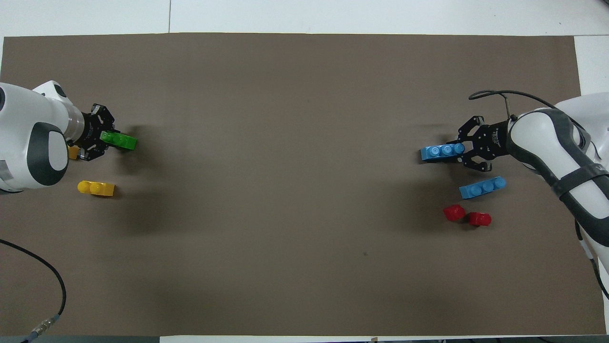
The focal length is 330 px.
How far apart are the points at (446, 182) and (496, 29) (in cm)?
45.7
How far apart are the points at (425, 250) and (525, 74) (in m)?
0.553
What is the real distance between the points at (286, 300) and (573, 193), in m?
0.629
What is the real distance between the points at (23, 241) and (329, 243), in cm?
79.0
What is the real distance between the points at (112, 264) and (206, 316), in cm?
27.3
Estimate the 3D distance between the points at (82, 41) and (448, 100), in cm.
102.0
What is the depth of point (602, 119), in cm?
54.1
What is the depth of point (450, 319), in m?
0.816
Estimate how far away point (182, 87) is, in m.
0.885
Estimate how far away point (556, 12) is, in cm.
91.4
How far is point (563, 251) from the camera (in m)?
0.839
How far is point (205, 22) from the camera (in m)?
0.906
